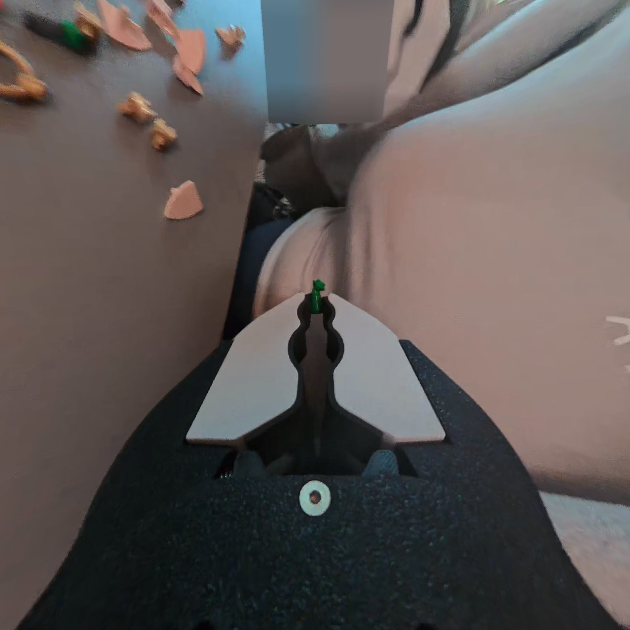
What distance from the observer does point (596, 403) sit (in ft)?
0.326

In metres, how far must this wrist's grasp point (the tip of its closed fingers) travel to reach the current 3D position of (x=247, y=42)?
0.195

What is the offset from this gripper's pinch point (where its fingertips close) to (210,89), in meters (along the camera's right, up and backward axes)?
(-0.061, 0.124, -0.011)

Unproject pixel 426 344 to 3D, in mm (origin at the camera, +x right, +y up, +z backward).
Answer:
(54, -14, -129)

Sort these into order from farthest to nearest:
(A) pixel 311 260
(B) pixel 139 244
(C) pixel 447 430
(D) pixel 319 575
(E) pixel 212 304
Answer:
(A) pixel 311 260 → (E) pixel 212 304 → (B) pixel 139 244 → (C) pixel 447 430 → (D) pixel 319 575

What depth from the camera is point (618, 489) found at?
0.313 feet

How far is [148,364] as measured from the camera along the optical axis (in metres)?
0.109

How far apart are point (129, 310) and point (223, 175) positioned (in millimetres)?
94

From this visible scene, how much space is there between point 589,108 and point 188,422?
22.1 cm

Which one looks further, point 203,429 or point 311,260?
point 311,260

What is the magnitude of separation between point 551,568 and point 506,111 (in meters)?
0.205

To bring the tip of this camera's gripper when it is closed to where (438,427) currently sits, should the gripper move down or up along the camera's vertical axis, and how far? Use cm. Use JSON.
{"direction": "down", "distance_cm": 3.7}

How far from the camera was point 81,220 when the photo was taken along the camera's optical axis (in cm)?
10.0

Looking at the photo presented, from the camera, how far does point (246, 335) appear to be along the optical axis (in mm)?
98

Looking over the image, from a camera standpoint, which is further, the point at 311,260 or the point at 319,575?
the point at 311,260

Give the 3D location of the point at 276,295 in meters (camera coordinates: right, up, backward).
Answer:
(-0.029, 0.015, -0.197)

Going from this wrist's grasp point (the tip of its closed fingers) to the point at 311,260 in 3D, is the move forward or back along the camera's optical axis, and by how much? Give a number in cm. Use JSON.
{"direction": "forward", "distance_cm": 5.5}

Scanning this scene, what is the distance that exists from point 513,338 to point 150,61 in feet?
0.703

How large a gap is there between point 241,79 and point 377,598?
0.815ft

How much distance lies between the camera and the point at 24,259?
0.086 metres

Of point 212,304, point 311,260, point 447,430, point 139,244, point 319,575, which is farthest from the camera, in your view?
point 311,260

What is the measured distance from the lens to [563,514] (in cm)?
9.4

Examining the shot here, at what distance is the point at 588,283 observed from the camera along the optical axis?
10.8 cm

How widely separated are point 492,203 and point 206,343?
0.525 feet

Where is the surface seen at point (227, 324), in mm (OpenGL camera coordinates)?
(-61, -7, -184)

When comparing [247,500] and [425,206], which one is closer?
[247,500]

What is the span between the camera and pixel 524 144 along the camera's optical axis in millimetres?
138
